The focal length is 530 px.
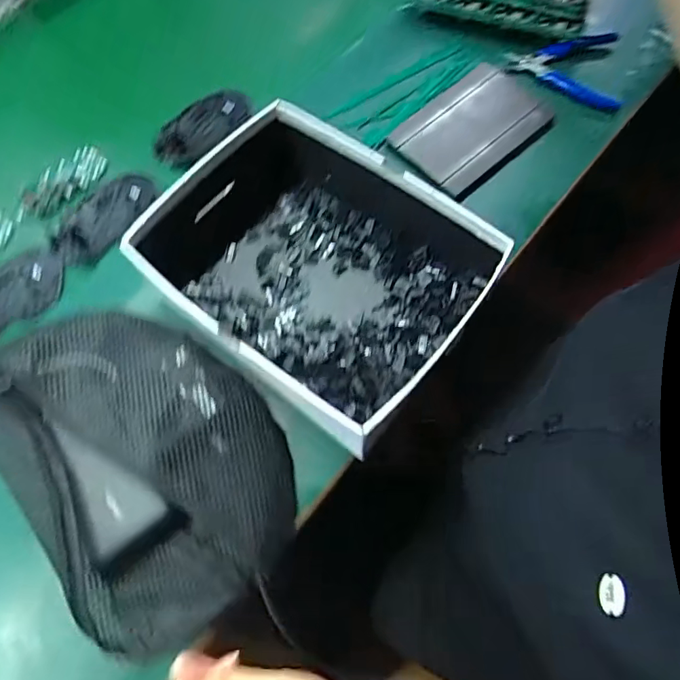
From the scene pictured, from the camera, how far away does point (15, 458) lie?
38.9cm

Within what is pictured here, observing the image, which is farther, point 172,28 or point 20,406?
point 172,28

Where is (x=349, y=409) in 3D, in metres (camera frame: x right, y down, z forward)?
(0.007, 0.054, 0.416)

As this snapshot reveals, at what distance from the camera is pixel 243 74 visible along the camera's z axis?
120.9 cm

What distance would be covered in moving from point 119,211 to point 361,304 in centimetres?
26.3

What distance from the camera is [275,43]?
1.12 meters

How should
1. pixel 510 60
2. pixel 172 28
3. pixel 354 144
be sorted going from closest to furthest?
pixel 354 144 < pixel 510 60 < pixel 172 28

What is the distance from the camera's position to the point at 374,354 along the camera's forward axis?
0.44 metres

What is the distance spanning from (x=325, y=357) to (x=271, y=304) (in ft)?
0.23

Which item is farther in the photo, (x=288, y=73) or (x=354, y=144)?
(x=288, y=73)

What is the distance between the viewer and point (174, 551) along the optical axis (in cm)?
39.2

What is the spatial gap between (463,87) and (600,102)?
145mm

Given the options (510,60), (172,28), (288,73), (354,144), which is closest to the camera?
(354,144)

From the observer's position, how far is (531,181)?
0.55 m

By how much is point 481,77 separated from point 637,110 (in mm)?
169

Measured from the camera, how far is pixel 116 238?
1.702ft

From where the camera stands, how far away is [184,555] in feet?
1.29

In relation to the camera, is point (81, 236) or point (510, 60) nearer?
point (81, 236)

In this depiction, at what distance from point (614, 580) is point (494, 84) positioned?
51.5cm

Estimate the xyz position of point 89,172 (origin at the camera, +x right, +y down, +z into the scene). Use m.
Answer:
(-0.262, -0.176, 0.556)

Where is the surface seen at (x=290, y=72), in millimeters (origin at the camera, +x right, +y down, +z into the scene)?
(-113, -605, 1200)

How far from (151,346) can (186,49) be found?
0.96 meters

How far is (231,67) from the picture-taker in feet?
3.94
